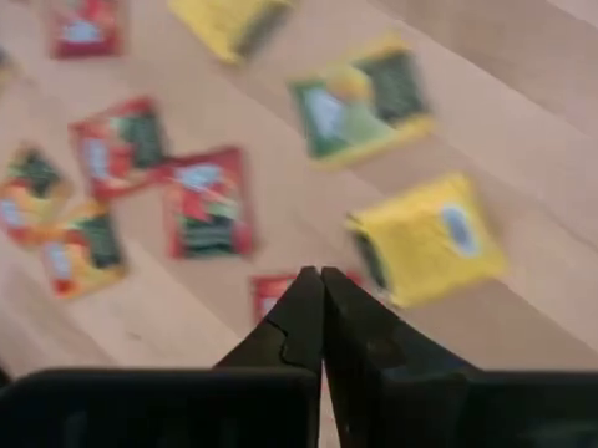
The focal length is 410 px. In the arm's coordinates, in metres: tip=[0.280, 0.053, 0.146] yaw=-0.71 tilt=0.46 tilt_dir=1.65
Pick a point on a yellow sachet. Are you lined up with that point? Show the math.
Yellow sachet: pixel (429, 243)
Going straight down, the gripper lands at: (384, 242)
Error right in the image ≈ 0.027 m
Error up in the image ≈ 0.001 m
Image right, in the arm's axes = (cos(yaw), sin(yaw)) = (cos(-0.71), sin(-0.71)) = (0.758, -0.652)
Image up, in the arm's axes = (-sin(yaw), cos(yaw)) = (0.652, 0.758)
Move = error right · image right + error up · image up = 0.027 · (0.758, -0.652) + 0.001 · (0.652, 0.758) = (0.021, -0.017) m
Goal = tip + move = (0.280, 0.053) + (0.021, -0.017) = (0.301, 0.036) m
Length of the move = √(0.021² + (-0.017)²) = 0.027 m
Lined up (within 0.02 m)? 0.027 ≥ 0.02, so no
